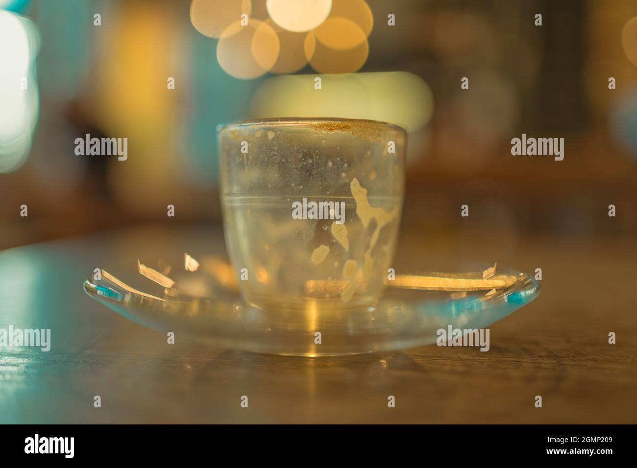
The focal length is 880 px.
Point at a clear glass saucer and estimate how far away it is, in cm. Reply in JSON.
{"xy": [297, 330], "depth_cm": 23.8}
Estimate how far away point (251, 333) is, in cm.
23.8
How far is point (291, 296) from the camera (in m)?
0.305
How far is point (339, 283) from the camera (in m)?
0.303
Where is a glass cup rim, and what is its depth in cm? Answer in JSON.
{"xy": [307, 120], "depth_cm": 29.2}
